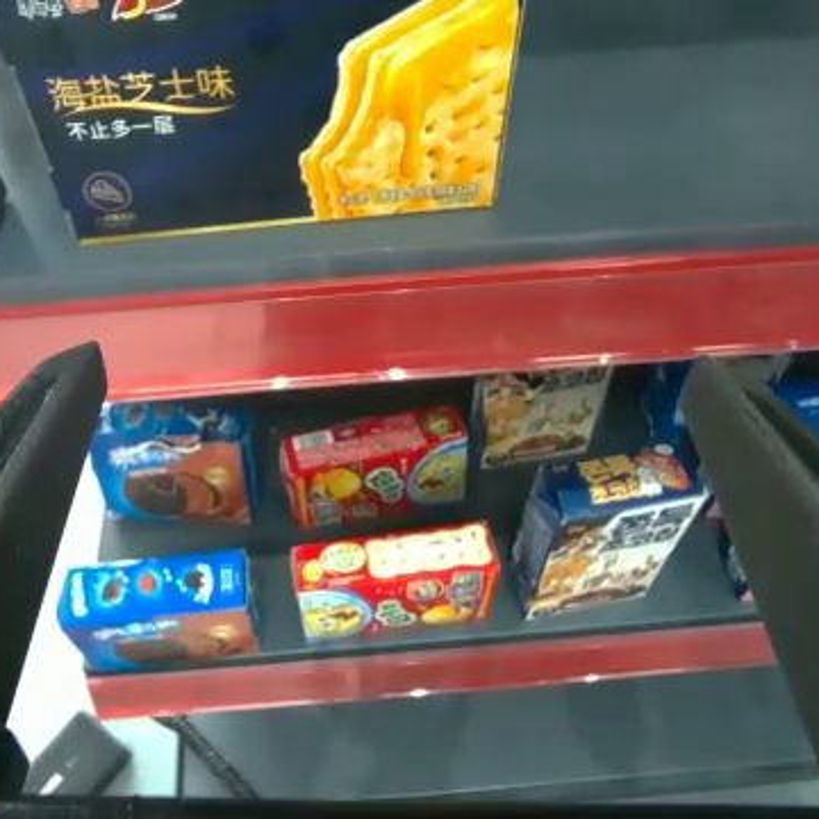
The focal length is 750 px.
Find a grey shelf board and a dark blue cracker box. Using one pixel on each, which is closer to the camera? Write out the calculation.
Grey shelf board: pixel (772, 123), depth ~ 29.2 cm
Dark blue cracker box: pixel (155, 613), depth ~ 50.9 cm
Compare the depths: 29.2 < 50.9
Closer to the camera: grey shelf board
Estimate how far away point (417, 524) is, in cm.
65.2
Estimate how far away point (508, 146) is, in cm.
28.9
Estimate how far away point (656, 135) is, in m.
0.290
